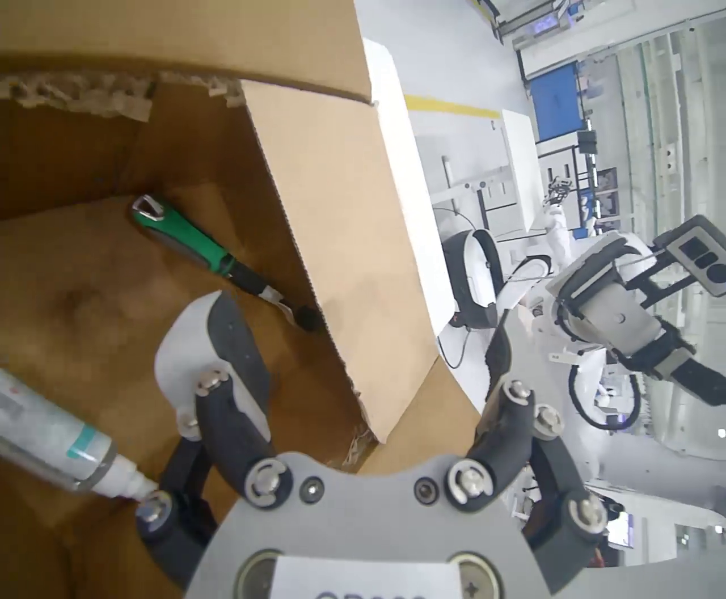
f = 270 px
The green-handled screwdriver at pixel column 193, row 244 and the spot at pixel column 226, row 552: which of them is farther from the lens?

The green-handled screwdriver at pixel column 193, row 244 is the farther one.

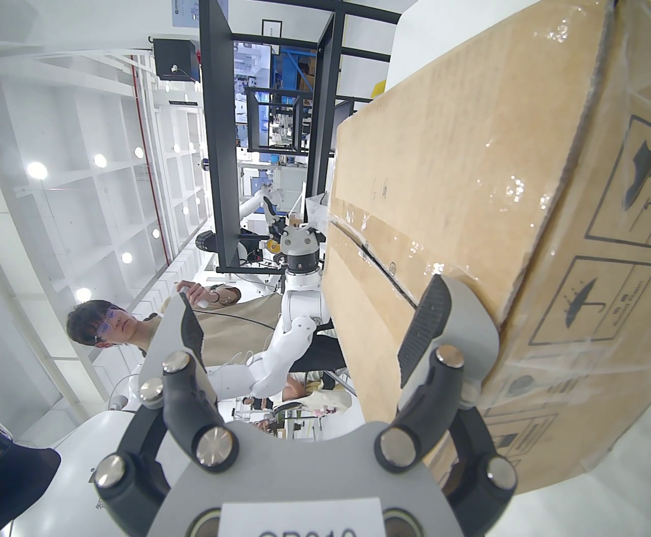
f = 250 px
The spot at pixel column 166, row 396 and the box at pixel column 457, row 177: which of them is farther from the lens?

The box at pixel column 457, row 177 is the farther one.

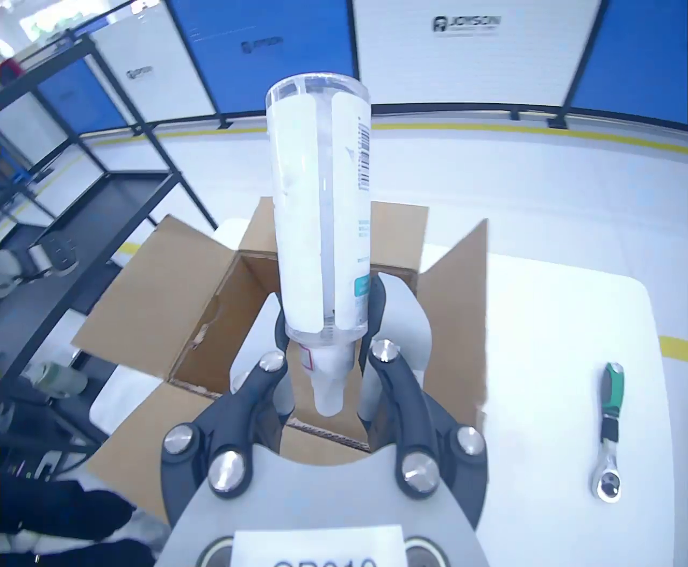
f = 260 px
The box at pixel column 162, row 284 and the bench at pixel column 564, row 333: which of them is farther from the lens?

The bench is the farther one.

